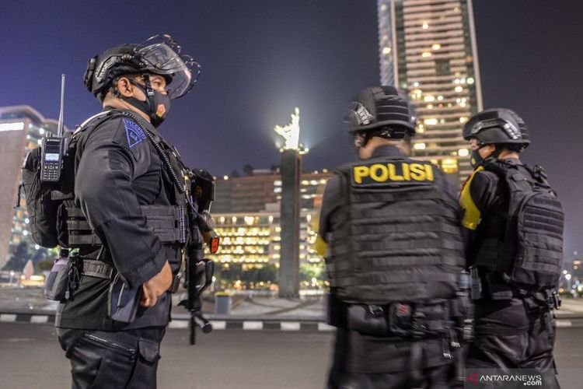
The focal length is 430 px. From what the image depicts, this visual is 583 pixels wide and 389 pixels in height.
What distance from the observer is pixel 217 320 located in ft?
34.9

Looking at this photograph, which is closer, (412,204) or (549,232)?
(412,204)

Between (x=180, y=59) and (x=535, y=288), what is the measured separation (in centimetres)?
273

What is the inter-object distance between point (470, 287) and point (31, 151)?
272cm

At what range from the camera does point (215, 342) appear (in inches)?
300

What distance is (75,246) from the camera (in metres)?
2.04

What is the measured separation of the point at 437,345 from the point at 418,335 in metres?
0.13

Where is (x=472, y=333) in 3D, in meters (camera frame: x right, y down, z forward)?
(0.99, 0.76, 2.34)

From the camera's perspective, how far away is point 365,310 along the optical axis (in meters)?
1.87

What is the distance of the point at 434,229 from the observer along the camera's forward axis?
194 centimetres

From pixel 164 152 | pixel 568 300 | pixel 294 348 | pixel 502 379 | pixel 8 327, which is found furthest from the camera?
pixel 568 300

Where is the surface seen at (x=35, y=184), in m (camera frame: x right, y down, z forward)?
(-1.33, -0.05, 2.23)

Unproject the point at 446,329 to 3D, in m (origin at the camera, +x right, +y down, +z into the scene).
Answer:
(0.68, 0.59, 1.88)

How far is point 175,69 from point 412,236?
1684mm

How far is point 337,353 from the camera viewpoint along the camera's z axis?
1.97 metres

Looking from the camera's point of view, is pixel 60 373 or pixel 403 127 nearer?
pixel 403 127

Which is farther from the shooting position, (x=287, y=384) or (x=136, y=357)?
(x=287, y=384)

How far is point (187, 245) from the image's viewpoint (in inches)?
91.9

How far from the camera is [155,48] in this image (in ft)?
8.40

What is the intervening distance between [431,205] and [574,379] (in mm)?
3757

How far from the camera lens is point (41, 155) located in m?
2.09

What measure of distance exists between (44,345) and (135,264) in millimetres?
6538

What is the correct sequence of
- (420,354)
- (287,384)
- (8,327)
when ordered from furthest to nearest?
1. (8,327)
2. (287,384)
3. (420,354)
